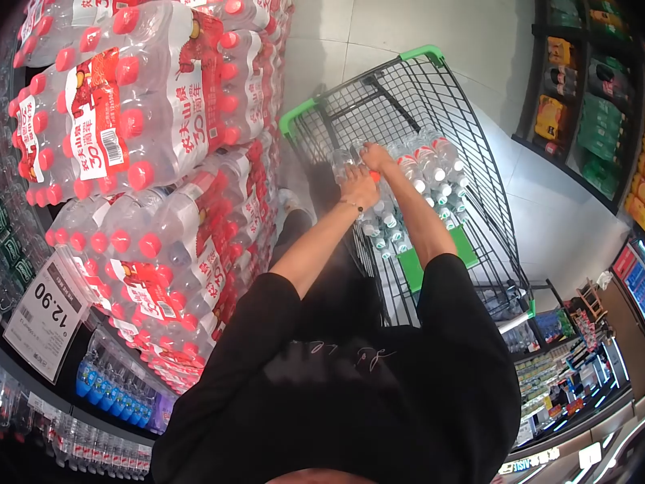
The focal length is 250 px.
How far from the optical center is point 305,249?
39.0 centimetres

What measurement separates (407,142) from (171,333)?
32.18 inches

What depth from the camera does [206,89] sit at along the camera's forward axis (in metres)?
0.27

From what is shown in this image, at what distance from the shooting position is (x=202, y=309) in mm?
415

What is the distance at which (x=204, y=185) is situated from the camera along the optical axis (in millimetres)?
373

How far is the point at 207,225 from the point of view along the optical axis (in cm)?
39.7

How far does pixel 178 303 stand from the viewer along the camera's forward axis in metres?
0.34

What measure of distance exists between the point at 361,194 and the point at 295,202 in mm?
756

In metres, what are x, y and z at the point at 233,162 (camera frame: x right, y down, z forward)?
(-0.192, -0.171, 0.490)

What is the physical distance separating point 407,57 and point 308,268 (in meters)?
0.42

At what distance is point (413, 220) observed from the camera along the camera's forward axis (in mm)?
448

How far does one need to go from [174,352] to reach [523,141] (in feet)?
5.71

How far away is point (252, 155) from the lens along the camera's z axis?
56.6cm

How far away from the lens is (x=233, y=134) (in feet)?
1.30

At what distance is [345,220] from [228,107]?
0.971 feet

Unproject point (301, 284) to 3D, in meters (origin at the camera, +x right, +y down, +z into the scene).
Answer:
(-0.032, 0.067, 0.385)

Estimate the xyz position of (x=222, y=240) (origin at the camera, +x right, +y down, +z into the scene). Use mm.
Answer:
(-199, -4, 467)
